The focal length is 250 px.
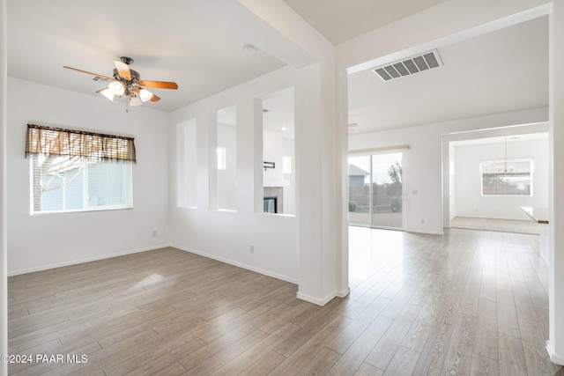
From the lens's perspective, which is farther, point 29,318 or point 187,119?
point 187,119

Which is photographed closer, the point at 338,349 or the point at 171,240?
the point at 338,349

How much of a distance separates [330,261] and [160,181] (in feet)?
13.1

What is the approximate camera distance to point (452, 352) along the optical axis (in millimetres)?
1871

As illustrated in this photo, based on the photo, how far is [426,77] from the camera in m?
3.62

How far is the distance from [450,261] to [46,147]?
6561 mm

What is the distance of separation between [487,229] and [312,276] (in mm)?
6647

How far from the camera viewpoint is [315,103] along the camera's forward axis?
264 centimetres

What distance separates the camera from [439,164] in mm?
6312

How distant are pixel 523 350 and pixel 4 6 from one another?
362 centimetres

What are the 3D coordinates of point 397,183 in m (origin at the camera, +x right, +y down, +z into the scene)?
(3.23, -0.12, 7.09)

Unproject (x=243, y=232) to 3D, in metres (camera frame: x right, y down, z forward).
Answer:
(-0.58, 0.66, 3.83)

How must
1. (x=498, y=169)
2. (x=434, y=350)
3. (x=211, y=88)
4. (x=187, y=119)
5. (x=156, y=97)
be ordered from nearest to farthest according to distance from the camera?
(x=434, y=350) < (x=156, y=97) < (x=211, y=88) < (x=187, y=119) < (x=498, y=169)

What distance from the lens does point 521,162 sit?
8.41 m

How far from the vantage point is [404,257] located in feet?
14.1

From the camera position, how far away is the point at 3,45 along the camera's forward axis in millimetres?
1039

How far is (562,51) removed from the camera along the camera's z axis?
1702 mm

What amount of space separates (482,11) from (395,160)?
5.43 m

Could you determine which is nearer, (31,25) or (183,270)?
(31,25)

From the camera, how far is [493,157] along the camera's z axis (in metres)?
8.88

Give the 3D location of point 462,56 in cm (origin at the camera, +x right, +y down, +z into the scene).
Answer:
(216, -158, 305)

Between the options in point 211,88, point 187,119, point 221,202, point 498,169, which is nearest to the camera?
point 211,88

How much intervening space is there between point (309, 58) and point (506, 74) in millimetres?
3062
